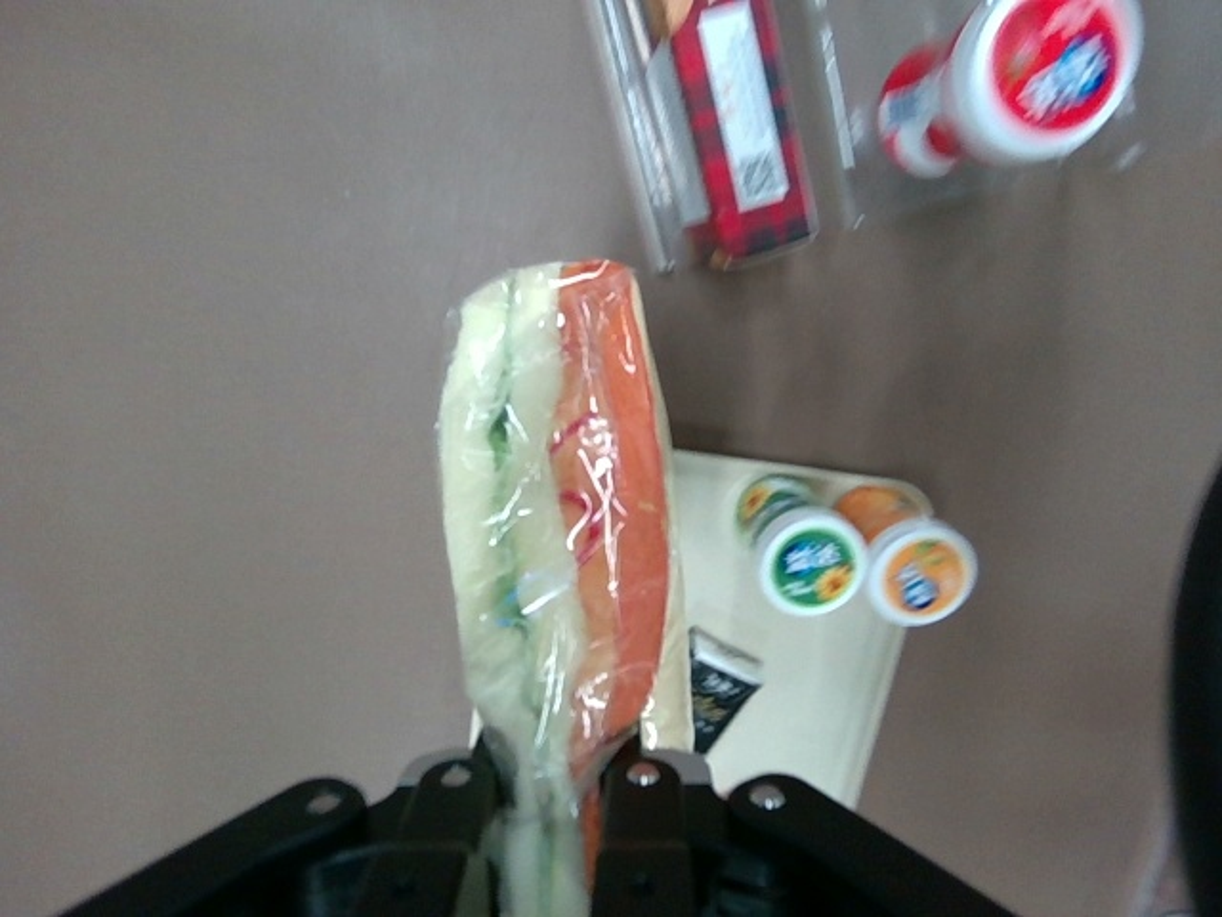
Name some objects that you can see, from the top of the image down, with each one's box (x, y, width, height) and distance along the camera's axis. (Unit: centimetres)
1. red plaid box: [670, 0, 145, 267], 28.2 cm
2. clear plastic container: [588, 0, 634, 269], 30.0 cm
3. white tray: [674, 451, 256, 355], 49.3 cm
4. black packet: [689, 627, 73, 128], 45.1 cm

